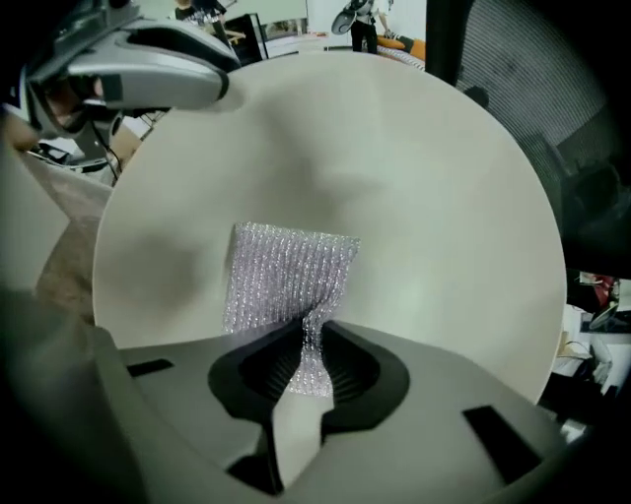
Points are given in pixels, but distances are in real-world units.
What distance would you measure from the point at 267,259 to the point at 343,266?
0.192ft

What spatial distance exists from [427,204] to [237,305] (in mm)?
184

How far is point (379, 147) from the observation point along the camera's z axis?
104 mm

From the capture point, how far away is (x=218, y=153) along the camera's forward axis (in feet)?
0.31

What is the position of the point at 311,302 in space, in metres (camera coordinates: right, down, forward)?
(-0.002, 0.042, 0.111)

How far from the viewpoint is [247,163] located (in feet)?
0.33

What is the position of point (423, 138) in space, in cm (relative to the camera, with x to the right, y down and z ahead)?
(9.4, -9.5, 9.3)

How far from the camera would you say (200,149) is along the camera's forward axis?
0.09 m

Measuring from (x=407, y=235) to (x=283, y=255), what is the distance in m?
0.10

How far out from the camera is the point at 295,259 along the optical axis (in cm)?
11.2

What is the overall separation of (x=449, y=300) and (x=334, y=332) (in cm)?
10.9

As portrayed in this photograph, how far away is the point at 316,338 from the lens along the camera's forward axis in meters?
0.10

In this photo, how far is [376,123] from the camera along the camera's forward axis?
0.324 ft

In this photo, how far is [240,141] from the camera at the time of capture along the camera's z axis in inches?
3.78

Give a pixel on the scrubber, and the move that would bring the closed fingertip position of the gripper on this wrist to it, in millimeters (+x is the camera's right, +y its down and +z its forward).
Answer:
(288, 279), offset (-13, -30, 5)
